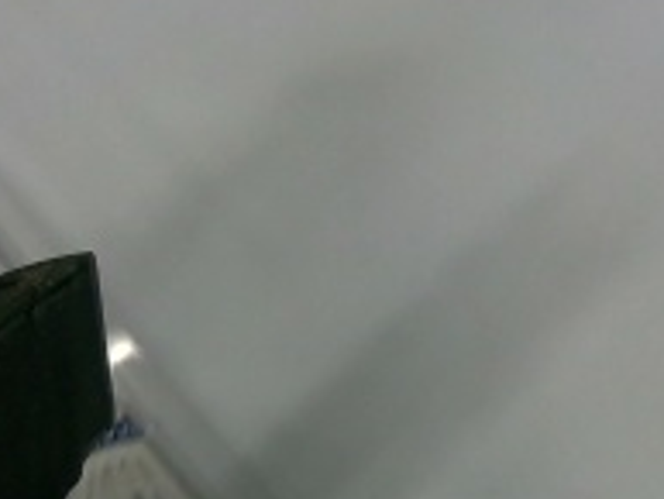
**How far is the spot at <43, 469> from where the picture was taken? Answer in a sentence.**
In this image, the depth of the spot at <43, 469> is roughly 78 mm.

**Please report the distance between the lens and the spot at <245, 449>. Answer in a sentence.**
Along the camera's viewing axis, the spot at <245, 449> is 216 mm out.

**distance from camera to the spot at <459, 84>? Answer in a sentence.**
The camera sees the spot at <459, 84> at a depth of 241 mm.

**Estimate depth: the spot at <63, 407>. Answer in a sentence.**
In this image, the depth of the spot at <63, 407> is roughly 81 mm.

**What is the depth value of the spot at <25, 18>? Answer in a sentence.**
In this image, the depth of the spot at <25, 18> is roughly 257 mm.

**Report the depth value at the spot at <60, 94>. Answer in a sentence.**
The picture puts the spot at <60, 94> at a depth of 249 mm.

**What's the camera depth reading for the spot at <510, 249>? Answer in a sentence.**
In this image, the depth of the spot at <510, 249> is roughly 226 mm.

